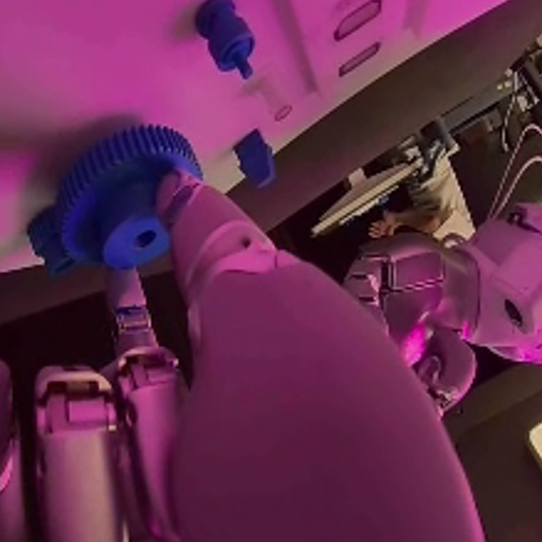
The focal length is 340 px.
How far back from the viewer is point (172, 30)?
0.307 ft

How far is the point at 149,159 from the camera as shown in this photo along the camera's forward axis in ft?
0.381

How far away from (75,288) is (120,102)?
0.215m

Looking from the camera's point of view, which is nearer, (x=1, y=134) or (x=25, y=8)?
(x=25, y=8)

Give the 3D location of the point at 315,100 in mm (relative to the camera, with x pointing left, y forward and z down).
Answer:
(-30, 208, -88)

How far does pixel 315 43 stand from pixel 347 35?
2.0cm

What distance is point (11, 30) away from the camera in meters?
0.055

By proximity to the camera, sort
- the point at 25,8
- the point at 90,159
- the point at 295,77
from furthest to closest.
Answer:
the point at 295,77 → the point at 90,159 → the point at 25,8

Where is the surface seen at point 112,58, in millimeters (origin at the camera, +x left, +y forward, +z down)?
(45, 87, -53)

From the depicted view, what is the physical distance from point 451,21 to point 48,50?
0.225m

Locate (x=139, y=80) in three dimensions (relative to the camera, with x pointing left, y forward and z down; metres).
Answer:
(0.042, 0.103, -0.054)

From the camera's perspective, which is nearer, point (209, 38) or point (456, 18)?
point (209, 38)

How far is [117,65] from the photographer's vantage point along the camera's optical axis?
91mm

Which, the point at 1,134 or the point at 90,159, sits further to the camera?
the point at 90,159

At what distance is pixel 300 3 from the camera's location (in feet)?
0.345

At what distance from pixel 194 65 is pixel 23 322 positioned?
244 mm

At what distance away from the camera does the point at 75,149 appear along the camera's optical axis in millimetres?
109

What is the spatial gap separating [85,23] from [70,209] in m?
0.057

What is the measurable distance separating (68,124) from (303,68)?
114 mm

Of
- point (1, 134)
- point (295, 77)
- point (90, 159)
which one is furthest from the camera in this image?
point (295, 77)

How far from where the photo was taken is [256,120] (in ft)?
0.621

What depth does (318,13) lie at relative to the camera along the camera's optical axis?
11.6 cm

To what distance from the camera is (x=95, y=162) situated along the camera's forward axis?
106mm
